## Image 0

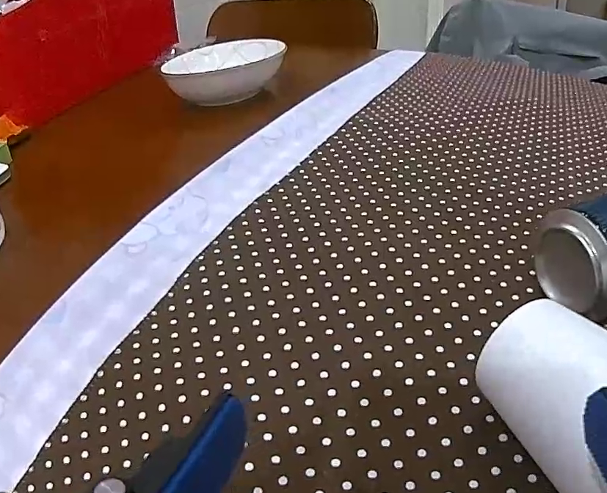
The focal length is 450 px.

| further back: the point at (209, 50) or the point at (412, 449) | the point at (209, 50) |
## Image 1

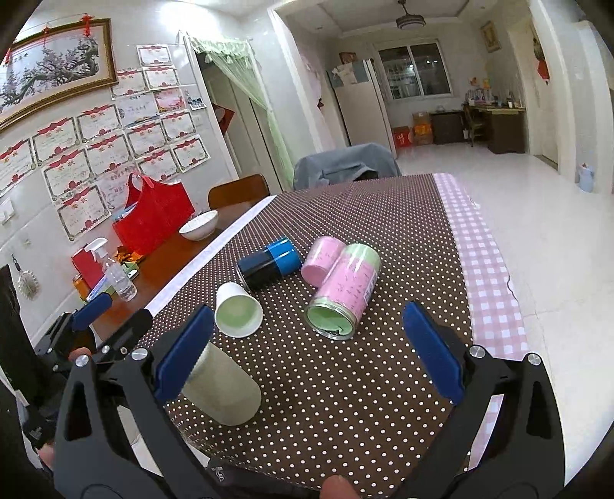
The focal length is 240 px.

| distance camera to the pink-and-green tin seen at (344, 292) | 27.7 cm |
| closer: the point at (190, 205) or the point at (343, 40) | the point at (190, 205) |
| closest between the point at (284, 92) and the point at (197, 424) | the point at (197, 424) |
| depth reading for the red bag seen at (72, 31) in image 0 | 66.1 cm |
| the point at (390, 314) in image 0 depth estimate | 24.2 cm |
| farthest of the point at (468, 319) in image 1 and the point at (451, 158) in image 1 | the point at (451, 158) in image 1 |
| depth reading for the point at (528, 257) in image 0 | 26.5 cm |
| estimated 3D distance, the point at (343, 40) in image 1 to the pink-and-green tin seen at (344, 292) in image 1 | 525.6 cm |
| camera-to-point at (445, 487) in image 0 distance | 15.9 cm |
